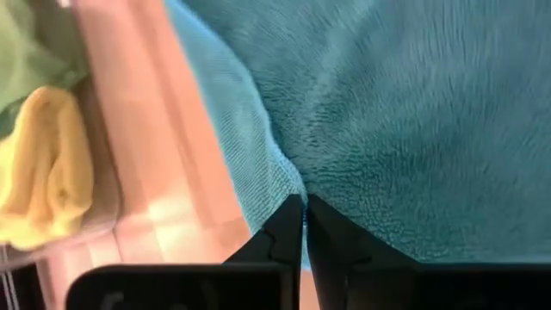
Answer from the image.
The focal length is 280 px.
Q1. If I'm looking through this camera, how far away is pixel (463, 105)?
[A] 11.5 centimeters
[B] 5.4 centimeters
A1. [A]

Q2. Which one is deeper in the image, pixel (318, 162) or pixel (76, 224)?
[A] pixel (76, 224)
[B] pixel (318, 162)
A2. [A]

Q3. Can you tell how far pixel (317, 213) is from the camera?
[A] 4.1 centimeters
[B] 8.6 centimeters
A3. [B]

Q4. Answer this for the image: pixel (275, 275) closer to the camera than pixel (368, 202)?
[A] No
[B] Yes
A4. [B]

